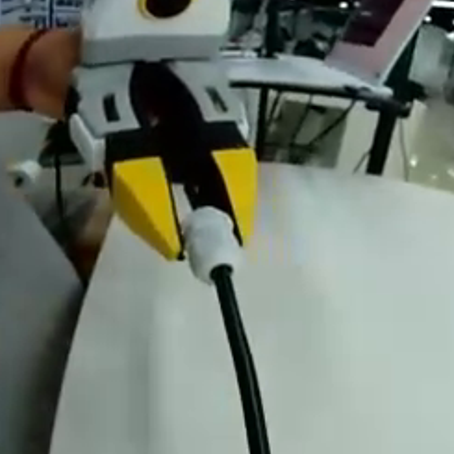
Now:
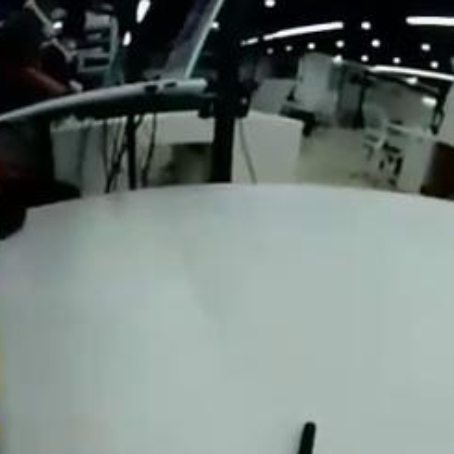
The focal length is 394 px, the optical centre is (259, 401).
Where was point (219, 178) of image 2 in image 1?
[373, 170]
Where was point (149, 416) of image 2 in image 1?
[394, 370]
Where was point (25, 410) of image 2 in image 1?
[307, 350]
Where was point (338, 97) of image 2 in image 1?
[448, 73]
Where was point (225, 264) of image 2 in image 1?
[414, 264]
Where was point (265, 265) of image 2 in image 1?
[441, 272]
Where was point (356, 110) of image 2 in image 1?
out of view
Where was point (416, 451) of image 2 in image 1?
out of view
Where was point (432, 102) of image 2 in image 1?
out of view
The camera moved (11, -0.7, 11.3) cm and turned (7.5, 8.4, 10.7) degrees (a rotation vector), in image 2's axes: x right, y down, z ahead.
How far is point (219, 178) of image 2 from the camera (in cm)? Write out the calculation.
Same point in image 1: (373, 170)
Lens distortion: too large to triangulate
Estimated depth ≈ 58.4 cm
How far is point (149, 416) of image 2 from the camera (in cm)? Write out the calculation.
Same point in image 1: (394, 370)
Lens distortion: too large to triangulate
Estimated depth ≈ 18.6 cm
